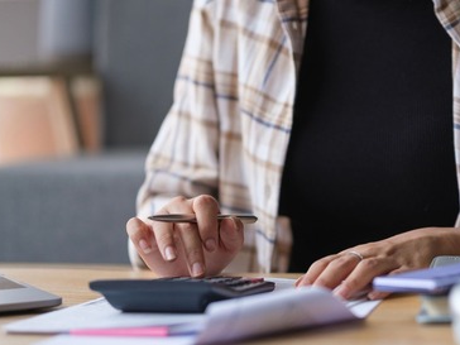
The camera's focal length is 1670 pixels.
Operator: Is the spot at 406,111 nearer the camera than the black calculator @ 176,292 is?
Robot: nope
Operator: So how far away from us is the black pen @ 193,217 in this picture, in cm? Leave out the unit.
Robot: 202.4
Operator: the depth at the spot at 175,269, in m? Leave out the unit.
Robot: 2.021
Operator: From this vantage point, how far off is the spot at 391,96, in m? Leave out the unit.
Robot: 2.477
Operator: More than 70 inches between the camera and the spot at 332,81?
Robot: yep
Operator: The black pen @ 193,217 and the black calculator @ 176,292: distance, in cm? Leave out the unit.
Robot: 42.1
